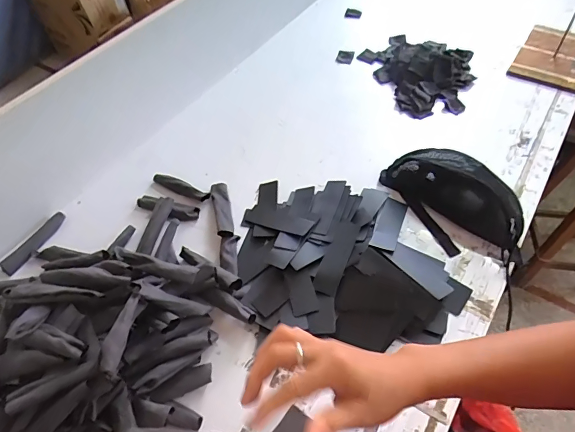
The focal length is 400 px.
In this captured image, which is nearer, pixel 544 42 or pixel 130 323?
pixel 130 323

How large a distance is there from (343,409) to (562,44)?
1268mm

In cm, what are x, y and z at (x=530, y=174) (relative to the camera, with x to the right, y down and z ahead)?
(53.4, -9.2, 87.5)

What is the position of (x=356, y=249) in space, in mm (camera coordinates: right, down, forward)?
(132, 64, 753)

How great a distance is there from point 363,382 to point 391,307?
0.390m

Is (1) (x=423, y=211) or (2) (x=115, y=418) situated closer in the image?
(2) (x=115, y=418)

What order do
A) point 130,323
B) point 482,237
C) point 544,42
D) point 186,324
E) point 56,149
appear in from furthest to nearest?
1. point 544,42
2. point 56,149
3. point 482,237
4. point 186,324
5. point 130,323

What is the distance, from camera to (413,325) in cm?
67.8

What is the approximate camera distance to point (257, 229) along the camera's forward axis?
822 millimetres

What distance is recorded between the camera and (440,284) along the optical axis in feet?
2.292

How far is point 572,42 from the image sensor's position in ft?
3.730

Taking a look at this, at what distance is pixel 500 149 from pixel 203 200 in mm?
713

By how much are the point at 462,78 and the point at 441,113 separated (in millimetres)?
151

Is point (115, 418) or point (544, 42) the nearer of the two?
point (115, 418)

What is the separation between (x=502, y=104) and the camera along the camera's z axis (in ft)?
3.222

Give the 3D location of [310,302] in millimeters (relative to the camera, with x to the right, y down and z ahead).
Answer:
(41, 153, 706)

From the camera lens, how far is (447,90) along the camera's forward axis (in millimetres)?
1046

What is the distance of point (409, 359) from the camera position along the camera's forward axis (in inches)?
13.90

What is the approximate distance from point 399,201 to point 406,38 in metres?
0.662

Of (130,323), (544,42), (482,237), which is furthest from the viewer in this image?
(544,42)

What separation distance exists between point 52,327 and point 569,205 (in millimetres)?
1955

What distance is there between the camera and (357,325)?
68.5cm

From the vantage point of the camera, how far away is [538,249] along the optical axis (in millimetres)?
1398
